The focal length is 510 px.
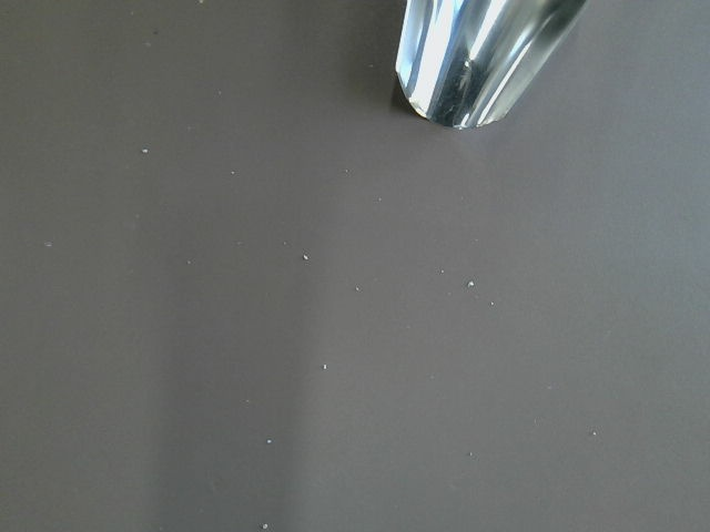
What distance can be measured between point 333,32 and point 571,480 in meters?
0.316

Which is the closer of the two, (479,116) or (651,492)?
(479,116)

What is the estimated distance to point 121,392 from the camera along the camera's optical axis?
0.328 meters

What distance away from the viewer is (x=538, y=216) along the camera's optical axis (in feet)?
1.030

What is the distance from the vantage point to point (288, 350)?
0.324 meters

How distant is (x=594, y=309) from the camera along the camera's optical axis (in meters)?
0.317

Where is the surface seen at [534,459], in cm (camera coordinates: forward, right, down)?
(32.4, 11.2, 12.4)

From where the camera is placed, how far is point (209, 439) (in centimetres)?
32.9

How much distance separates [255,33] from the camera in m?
0.310

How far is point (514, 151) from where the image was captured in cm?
31.1

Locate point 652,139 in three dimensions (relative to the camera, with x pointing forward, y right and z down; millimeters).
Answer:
(309, 179, -76)

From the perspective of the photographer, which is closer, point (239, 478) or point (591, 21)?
point (591, 21)

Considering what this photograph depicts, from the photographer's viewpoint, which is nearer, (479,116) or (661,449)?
(479,116)

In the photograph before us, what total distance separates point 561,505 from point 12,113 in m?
0.424

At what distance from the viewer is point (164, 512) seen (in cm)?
33.3

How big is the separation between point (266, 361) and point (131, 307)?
0.092m

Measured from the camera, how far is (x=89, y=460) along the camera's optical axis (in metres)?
0.332

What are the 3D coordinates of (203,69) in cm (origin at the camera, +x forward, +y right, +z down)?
(31.3, -9.3, -11.9)

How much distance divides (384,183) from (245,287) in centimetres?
10.8

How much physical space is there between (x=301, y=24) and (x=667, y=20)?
218 millimetres

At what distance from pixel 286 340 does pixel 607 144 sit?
23.0cm
